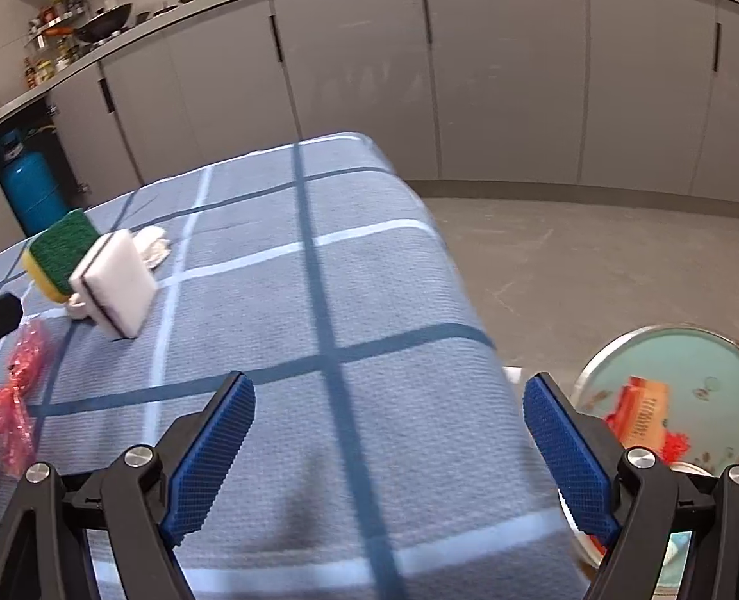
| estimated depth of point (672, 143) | 0.83 metres |
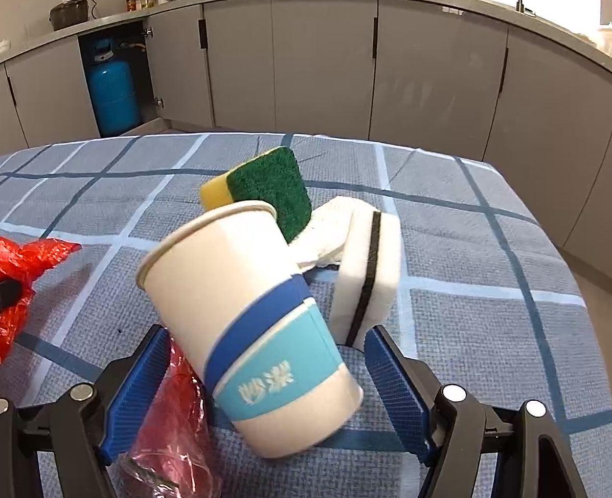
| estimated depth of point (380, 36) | 0.85 metres |
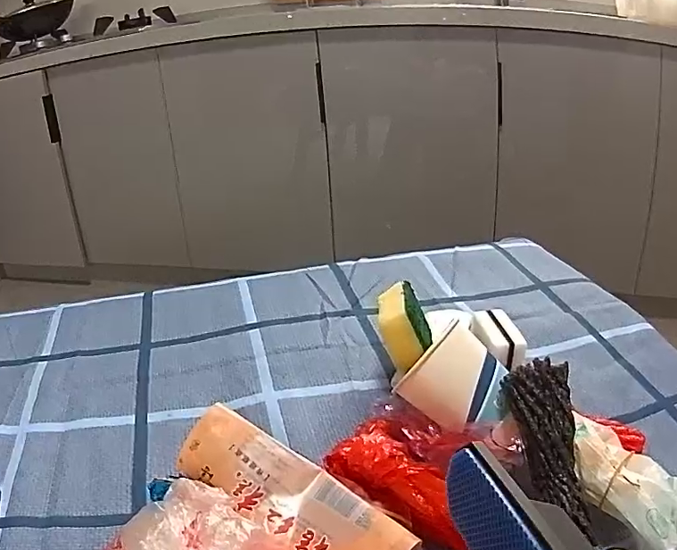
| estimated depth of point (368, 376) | 0.46 metres |
